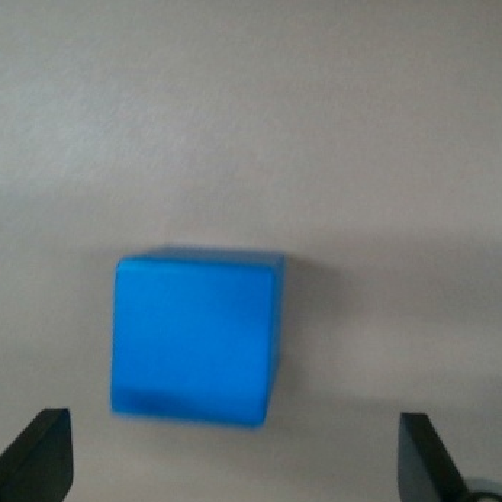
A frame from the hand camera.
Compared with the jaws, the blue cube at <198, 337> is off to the left.
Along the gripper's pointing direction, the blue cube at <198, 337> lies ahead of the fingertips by 0.4 inches.
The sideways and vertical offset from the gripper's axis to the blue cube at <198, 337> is 0.5 inches to the left and 0.9 inches up.
